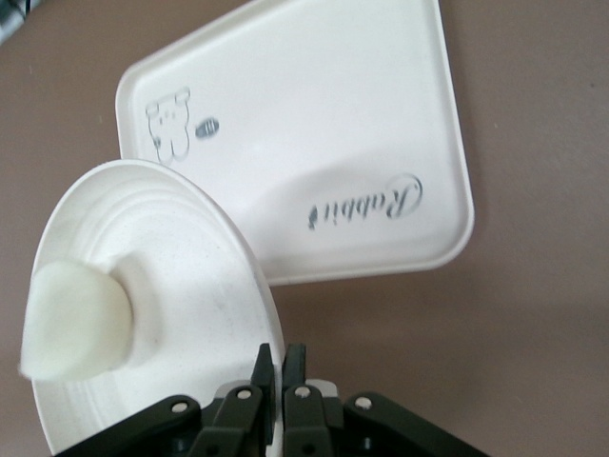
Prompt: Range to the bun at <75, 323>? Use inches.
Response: 8.5 inches

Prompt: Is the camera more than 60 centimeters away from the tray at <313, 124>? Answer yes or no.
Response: no

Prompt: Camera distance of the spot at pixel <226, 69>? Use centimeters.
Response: 31.3 centimeters

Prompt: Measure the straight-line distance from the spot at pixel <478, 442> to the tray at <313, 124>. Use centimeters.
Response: 24.2 centimeters

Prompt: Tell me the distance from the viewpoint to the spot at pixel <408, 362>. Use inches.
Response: 9.8 inches

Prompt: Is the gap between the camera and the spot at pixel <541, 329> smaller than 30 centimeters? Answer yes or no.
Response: yes

